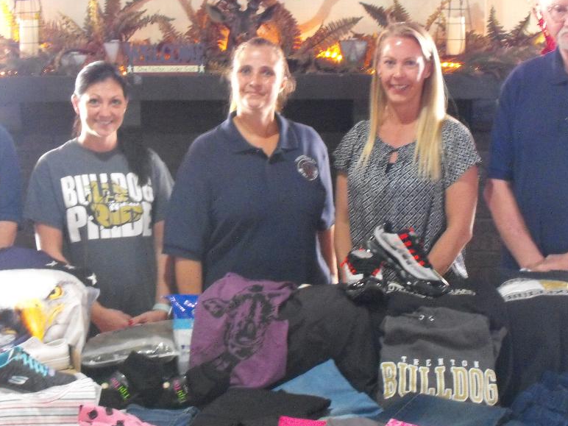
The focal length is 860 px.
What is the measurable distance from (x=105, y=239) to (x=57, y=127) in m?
1.86

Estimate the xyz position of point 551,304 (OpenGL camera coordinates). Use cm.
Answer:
(72, -25, -234)

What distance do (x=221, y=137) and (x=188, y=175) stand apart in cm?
17

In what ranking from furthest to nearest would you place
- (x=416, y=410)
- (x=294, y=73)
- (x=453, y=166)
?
1. (x=294, y=73)
2. (x=453, y=166)
3. (x=416, y=410)

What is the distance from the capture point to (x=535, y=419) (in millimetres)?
2126

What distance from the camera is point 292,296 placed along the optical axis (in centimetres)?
238

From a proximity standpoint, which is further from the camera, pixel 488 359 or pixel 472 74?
pixel 472 74

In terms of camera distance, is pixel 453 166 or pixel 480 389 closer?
pixel 480 389

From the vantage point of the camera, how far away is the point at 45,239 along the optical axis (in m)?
2.91

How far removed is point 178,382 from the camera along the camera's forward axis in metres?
2.19

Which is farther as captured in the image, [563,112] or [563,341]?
[563,112]

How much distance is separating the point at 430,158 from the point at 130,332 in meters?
1.07

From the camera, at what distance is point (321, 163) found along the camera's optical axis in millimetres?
2948

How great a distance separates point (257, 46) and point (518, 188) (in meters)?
0.99

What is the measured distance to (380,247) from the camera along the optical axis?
8.14 feet

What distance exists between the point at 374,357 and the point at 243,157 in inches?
34.3

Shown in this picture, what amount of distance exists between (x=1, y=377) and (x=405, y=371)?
1014 mm

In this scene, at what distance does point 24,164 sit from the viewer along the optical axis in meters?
4.58

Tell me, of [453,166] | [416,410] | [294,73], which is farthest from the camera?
[294,73]

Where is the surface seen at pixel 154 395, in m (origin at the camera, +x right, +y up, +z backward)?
(-0.33, -0.47, -2.17)

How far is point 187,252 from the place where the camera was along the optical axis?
9.20ft

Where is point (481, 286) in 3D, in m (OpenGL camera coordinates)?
(0.56, -0.21, -2.46)

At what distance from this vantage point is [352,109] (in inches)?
176
